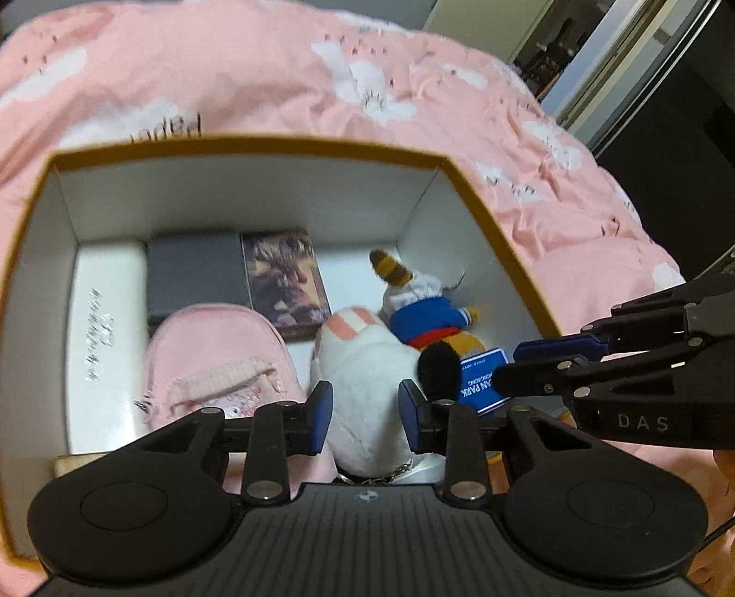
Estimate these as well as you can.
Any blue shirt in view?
yes
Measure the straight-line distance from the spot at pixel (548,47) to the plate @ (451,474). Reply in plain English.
No plate in view, so I can't say.
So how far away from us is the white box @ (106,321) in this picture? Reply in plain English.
6.9 inches, roughly.
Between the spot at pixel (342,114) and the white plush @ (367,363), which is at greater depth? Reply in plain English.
The spot at pixel (342,114) sits farther back.
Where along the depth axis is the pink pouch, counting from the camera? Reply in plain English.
Estimated at 6.8 inches.
